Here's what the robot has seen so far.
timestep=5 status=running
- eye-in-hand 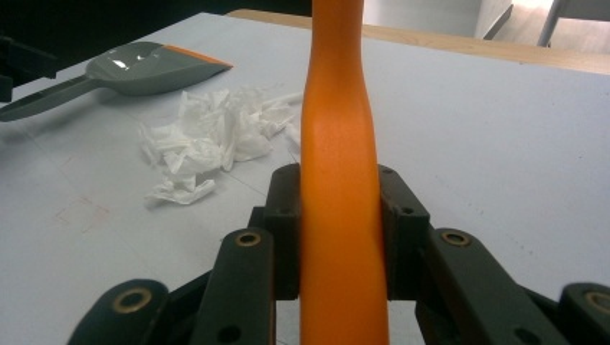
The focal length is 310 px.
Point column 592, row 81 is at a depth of thirty centimetres.
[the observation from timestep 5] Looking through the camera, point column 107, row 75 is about forty-two centimetres away.
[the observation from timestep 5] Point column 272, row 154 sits twenty-eight centimetres from the camera.
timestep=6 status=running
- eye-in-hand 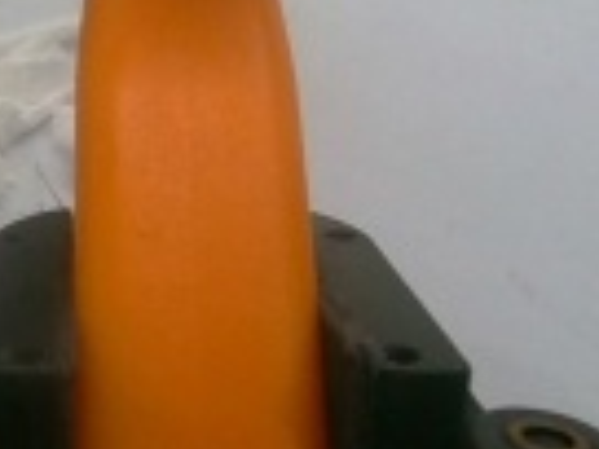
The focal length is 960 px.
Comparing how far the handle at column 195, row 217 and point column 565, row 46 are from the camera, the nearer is the handle at column 195, row 217.
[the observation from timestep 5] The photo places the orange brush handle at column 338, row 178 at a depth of nine centimetres.
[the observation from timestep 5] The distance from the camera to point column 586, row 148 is twenty-four centimetres.
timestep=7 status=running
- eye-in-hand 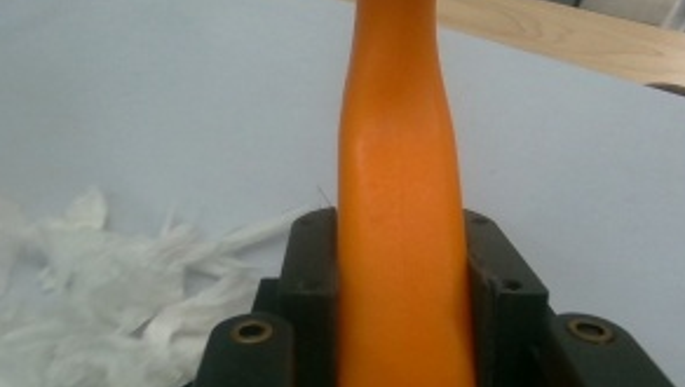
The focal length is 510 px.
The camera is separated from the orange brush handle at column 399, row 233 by nine centimetres.
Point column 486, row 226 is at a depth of ten centimetres.
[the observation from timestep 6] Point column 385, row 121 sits thirty-one centimetres from the camera.
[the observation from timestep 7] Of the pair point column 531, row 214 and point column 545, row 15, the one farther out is point column 545, row 15.
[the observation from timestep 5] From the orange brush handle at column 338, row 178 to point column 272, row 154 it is twenty centimetres.
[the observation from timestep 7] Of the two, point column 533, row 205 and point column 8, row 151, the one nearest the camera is point column 533, row 205.
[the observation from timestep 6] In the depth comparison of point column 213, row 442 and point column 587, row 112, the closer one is point column 213, row 442.
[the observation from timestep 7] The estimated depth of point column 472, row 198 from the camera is twenty-three centimetres.
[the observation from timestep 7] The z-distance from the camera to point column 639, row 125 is twenty-five centimetres.
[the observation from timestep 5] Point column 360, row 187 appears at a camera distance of eight centimetres.
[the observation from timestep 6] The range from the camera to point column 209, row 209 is nine centimetres.
